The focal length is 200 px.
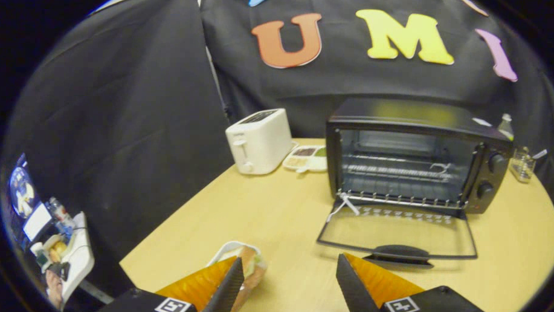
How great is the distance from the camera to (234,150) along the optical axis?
53.5 centimetres

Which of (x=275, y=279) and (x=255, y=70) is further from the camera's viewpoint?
(x=255, y=70)

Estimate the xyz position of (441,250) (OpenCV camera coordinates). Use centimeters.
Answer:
(25.9, 15.7, 19.3)

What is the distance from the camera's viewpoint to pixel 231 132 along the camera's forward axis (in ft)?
1.678

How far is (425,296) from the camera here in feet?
0.153

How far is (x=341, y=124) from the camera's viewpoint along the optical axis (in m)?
0.293

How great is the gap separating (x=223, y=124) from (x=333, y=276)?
2.848ft

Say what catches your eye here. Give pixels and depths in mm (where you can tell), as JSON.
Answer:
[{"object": "food", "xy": [250, 269]}, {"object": "dark handle", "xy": [401, 253], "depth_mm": 194}, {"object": "white toaster", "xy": [258, 141], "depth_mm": 501}, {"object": "small clear container", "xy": [521, 164]}, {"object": "small tray", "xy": [307, 158], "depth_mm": 578}]

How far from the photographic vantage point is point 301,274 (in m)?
0.237

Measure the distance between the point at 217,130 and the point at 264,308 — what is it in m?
0.859

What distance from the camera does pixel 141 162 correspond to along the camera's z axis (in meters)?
0.698

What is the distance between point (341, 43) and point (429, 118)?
535 millimetres

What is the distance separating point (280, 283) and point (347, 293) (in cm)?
17.8

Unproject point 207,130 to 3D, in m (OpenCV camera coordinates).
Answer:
(-0.323, -0.142, 0.883)

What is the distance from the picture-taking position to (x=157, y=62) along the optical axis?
0.652 m

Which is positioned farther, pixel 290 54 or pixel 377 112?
pixel 290 54

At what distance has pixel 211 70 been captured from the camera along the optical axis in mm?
841

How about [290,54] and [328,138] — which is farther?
[290,54]
